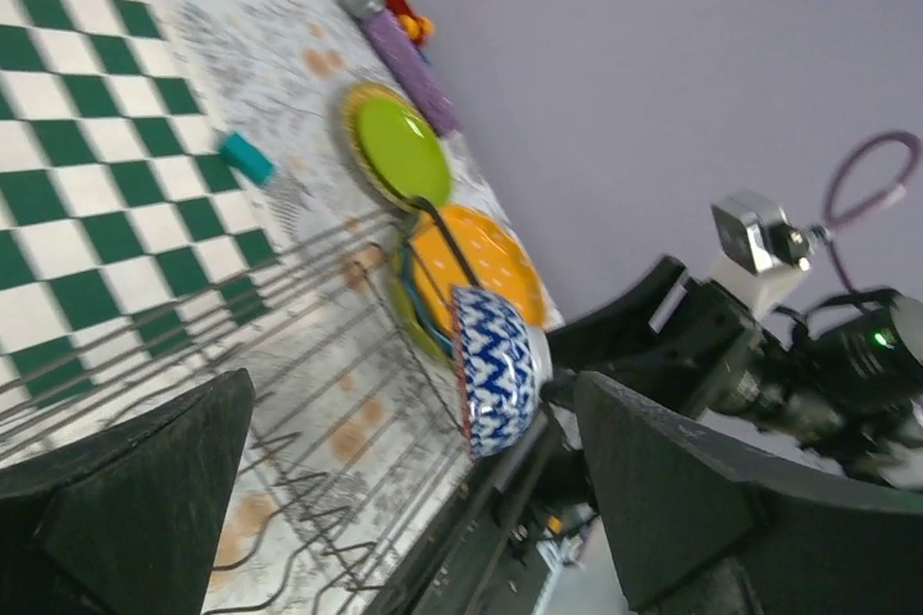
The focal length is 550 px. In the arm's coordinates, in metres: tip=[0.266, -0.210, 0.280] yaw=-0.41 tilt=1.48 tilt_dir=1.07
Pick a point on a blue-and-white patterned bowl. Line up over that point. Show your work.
Blue-and-white patterned bowl: at (500, 346)
Going straight down, the gripper lands at: (82, 525)
Offset right in the image ≈ 0.133 m
Offset up in the image ≈ 0.090 m
Image right, in the arm's axes = (cos(yaw), sin(yaw)) = (cos(-0.41), sin(-0.41)) = (0.917, -0.399)
Image up, in the arm's axes = (-sin(yaw), cos(yaw)) = (0.399, 0.917)
Move = offset right × image right + offset up × image up = 0.133 × (0.917, -0.399) + 0.090 × (0.399, 0.917) = (0.158, 0.029) m
New position = tip + move = (0.266, -0.210) + (0.158, 0.029) = (0.424, -0.181) m
Length of the move = √(0.158² + 0.029²) = 0.161 m
Lined up to begin with (within 0.02 m)? 0.161 ≥ 0.02, so no
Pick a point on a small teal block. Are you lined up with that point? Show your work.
Small teal block: at (244, 156)
Going straight down, the gripper lands at: (82, 525)
Offset right in the image ≈ 0.031 m
Offset up in the image ≈ 0.310 m
Image right, in the arm's axes = (cos(yaw), sin(yaw)) = (cos(-0.41), sin(-0.41)) = (0.917, -0.399)
Image up, in the arm's axes = (-sin(yaw), cos(yaw)) = (0.399, 0.917)
Move = offset right × image right + offset up × image up = 0.031 × (0.917, -0.399) + 0.310 × (0.399, 0.917) = (0.152, 0.272) m
New position = tip + move = (0.266, -0.210) + (0.152, 0.272) = (0.418, 0.062) m
Length of the move = √(0.152² + 0.272²) = 0.312 m
Lined up (within 0.02 m)? 0.312 ≥ 0.02, so no
